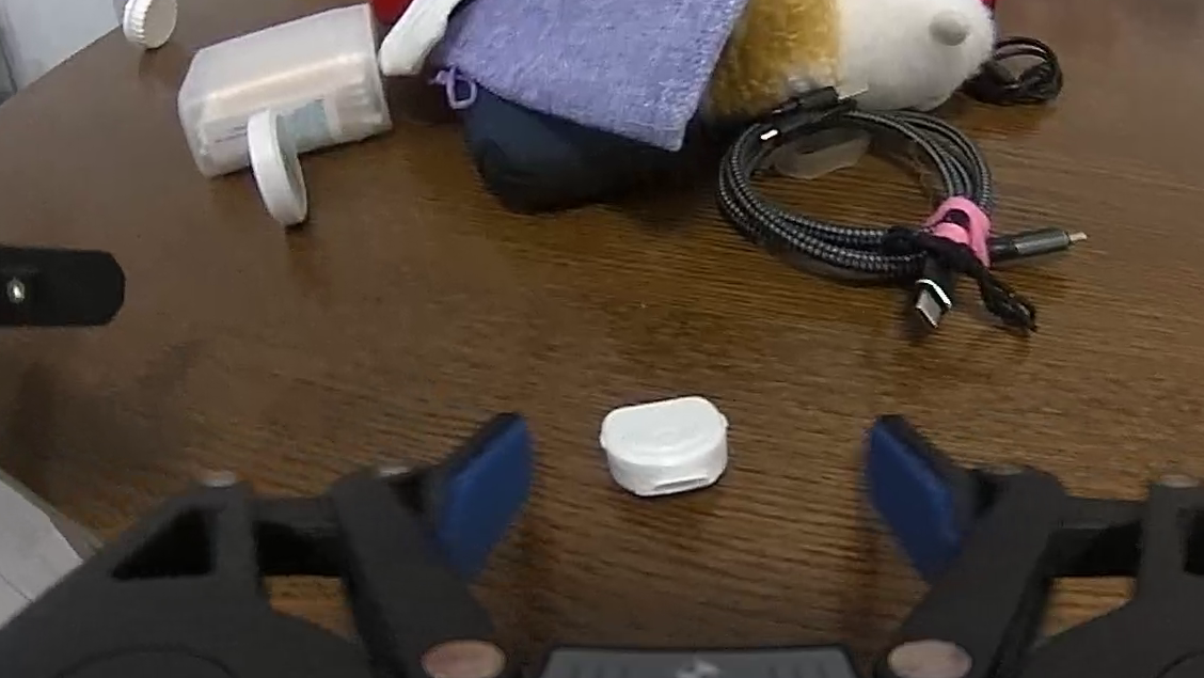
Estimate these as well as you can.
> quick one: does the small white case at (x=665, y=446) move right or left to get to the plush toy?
right
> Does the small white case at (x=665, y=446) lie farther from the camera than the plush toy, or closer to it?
closer
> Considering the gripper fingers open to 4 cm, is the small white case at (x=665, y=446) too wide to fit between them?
no
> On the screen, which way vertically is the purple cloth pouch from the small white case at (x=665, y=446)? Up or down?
up
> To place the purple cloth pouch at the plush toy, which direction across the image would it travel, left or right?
right
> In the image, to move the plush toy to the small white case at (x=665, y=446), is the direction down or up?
down
